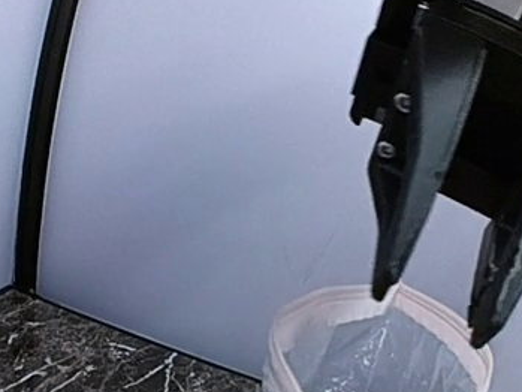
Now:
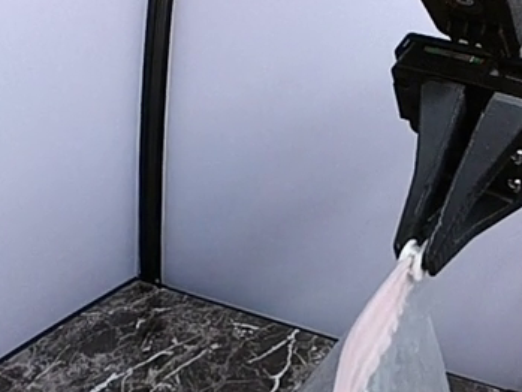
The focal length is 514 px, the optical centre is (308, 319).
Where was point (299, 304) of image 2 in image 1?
[176, 324]
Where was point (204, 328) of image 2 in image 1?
[79, 347]
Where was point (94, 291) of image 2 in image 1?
out of view
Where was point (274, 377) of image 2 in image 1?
out of view
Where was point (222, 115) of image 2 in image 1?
[114, 120]
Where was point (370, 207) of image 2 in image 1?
[259, 230]
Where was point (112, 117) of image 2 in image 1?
[1, 111]
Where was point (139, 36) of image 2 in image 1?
[40, 26]
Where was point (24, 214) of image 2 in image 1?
out of view
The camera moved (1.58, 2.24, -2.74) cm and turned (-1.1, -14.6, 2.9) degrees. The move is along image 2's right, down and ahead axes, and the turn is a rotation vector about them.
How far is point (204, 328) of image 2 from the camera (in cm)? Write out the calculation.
In image 1: (79, 347)
Lens distortion: too large to triangulate
Depth ≈ 71.9 cm
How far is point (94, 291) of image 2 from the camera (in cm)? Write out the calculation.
In image 1: out of view, so can't triangulate
Depth ≈ 77.6 cm
